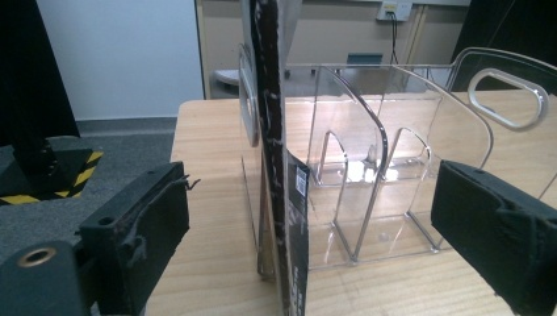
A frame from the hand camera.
> Compared with the surface at [195, 231], is the spot located at [271, 132] closer to the camera?
yes
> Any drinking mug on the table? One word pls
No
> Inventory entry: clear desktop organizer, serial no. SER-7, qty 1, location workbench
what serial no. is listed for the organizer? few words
SER-7
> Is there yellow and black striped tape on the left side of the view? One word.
Yes
> Report the depth difference of the surface at [532, 24] with respect to the surface at [5, 246].
around 14.3 inches
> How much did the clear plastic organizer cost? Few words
Can't tell from the photo
